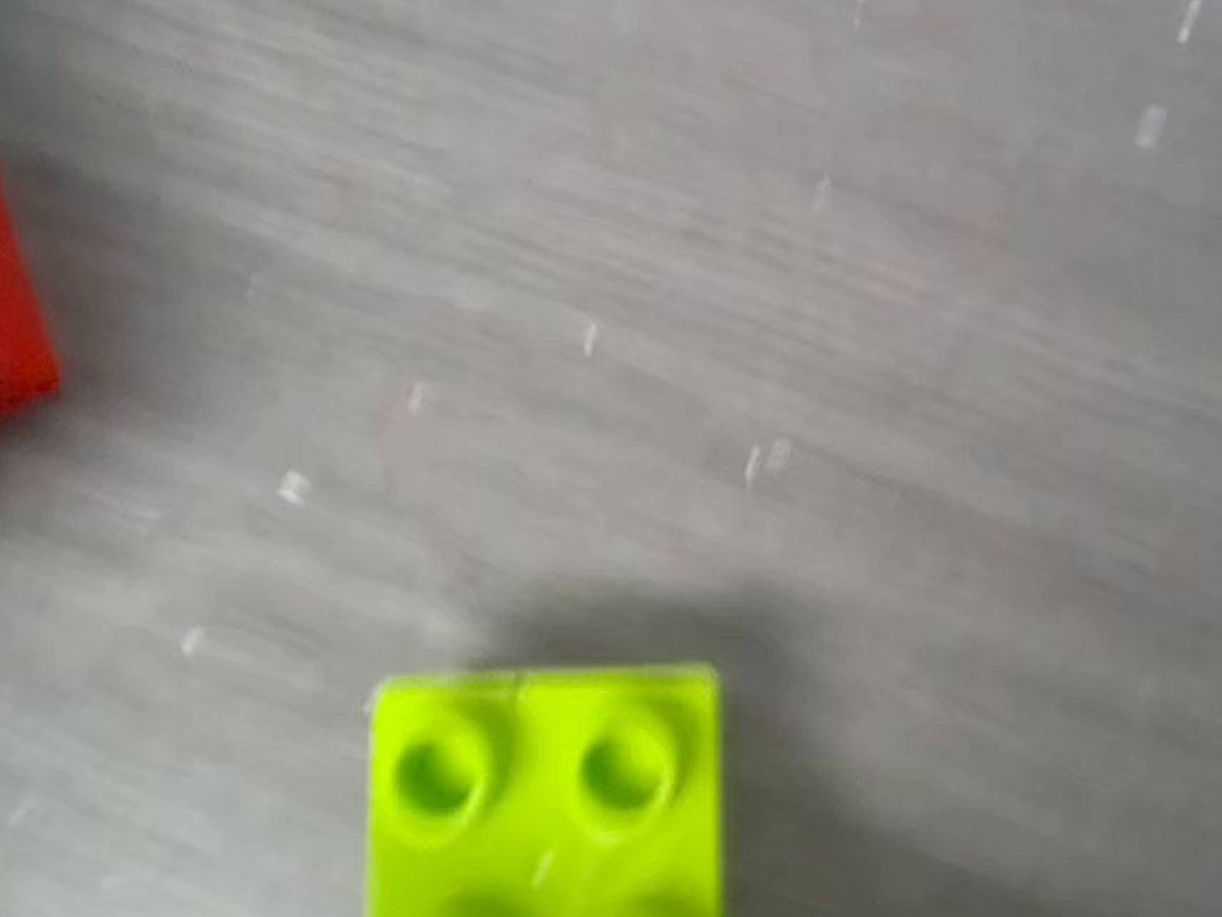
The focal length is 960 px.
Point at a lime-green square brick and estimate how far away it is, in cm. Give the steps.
Position in the image: (546, 780)
Edge pixels: (368, 877), (720, 872)
Size in pixels = sqrt((720 - 368)^2 + (877 - 872)^2) = 352 px
Physical size: about 2.9 cm
Distance from the camera = focal length * physical size / size in pixels = 960 * 2.9 / 352 = 7.9 cm
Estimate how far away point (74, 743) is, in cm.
10.7
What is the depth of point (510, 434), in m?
0.110
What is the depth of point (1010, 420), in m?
0.107
